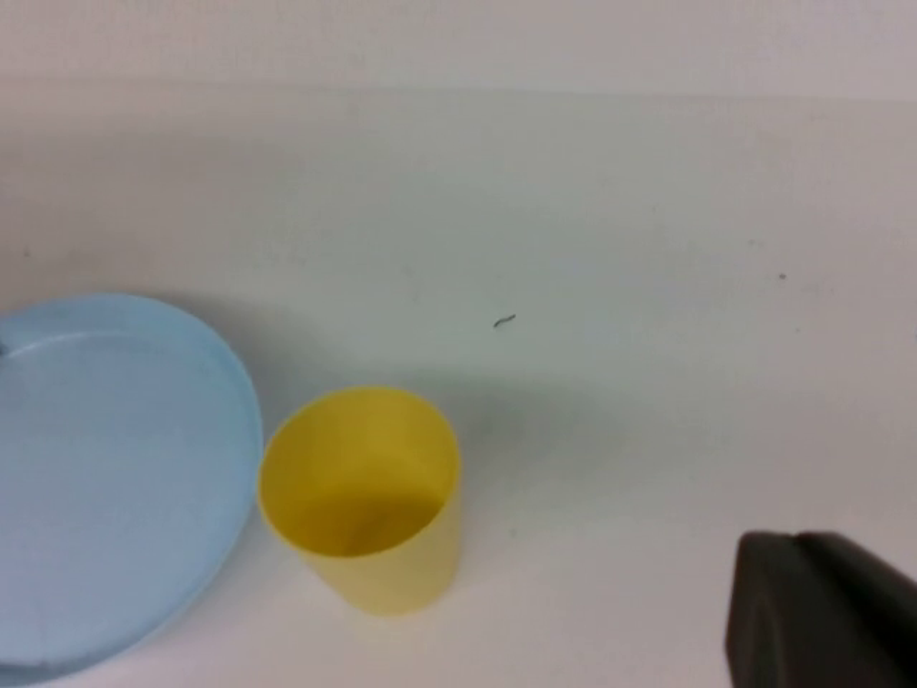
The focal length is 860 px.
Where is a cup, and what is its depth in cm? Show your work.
Position in the image: (361, 469)
Edges: (359, 387), (359, 607)
Span in the image = 607 - 387 = 220 px
True span ≈ 9.1 cm
Distance from the camera = focal length * true span / span in the image = 860 * 9.1 / 220 = 35.6 cm
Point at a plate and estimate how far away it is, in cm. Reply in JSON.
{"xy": [132, 443], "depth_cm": 44.6}
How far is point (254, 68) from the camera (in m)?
0.627
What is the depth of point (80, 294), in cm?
52.7
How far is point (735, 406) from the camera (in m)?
0.428
